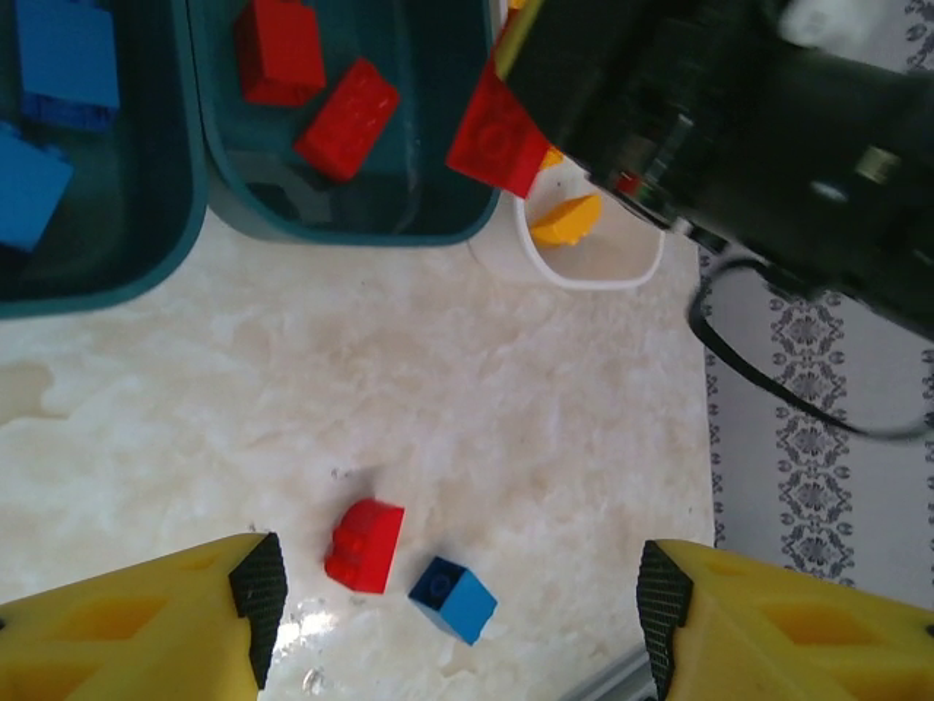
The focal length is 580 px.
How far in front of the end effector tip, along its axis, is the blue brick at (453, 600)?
about 17.3cm

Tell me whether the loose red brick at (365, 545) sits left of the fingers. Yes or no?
yes

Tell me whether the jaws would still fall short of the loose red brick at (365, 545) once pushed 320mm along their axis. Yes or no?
no

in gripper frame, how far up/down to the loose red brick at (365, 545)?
down by 15.3cm

